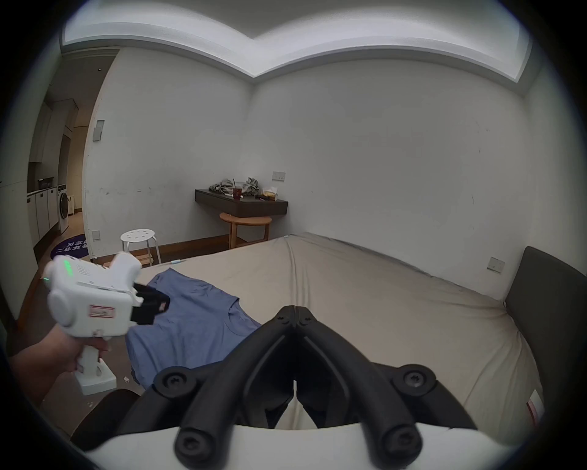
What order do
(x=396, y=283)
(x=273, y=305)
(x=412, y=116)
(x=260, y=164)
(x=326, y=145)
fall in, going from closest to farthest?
(x=273, y=305), (x=396, y=283), (x=412, y=116), (x=326, y=145), (x=260, y=164)

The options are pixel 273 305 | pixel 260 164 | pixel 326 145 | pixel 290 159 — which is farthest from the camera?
pixel 260 164

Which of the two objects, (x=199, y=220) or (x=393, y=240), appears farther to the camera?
(x=199, y=220)

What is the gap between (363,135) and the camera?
124.0cm

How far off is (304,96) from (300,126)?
383 millimetres

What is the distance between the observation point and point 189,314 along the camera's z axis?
469 millimetres

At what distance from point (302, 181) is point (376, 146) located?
778 millimetres

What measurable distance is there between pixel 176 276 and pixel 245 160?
187.5 centimetres

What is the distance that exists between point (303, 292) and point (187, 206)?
181.3 cm

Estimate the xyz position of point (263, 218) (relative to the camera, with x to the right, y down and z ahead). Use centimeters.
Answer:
(-25.4, -14.4, 149.6)

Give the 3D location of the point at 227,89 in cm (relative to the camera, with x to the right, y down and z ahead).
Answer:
(-86.1, -189.7, 163.3)

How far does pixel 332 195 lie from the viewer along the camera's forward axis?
4.916 ft

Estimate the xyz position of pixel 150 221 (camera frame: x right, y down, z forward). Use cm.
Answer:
(-158.0, -15.6, 150.0)

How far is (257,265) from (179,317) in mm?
502

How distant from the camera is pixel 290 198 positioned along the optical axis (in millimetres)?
1778

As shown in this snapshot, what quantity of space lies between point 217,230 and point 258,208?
1.08m

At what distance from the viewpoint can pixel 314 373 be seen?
69 millimetres

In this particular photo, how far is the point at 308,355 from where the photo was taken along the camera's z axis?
0.248 feet

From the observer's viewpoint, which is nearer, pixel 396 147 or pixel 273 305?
pixel 273 305

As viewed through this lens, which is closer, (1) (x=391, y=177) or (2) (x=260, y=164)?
(1) (x=391, y=177)

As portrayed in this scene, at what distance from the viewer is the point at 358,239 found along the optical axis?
1418 mm

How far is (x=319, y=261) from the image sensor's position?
106.0 cm

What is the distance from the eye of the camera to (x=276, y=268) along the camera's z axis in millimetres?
898
